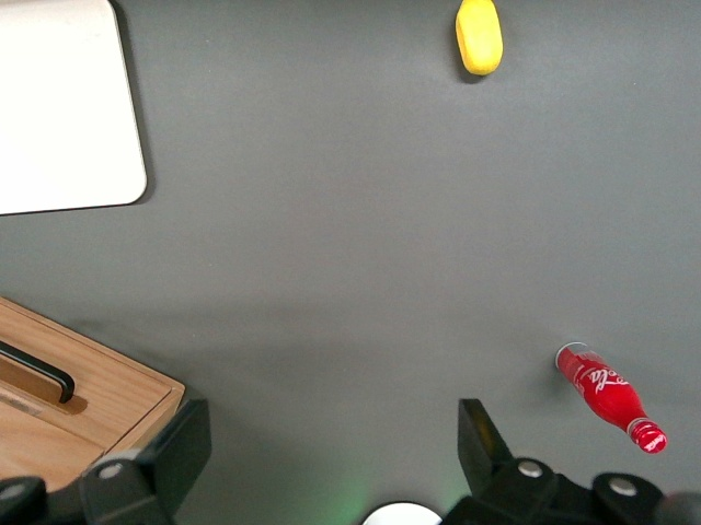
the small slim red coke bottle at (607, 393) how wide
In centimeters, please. Around 5.1cm.
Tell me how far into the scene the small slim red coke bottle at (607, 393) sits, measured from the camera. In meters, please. Around 0.481m.
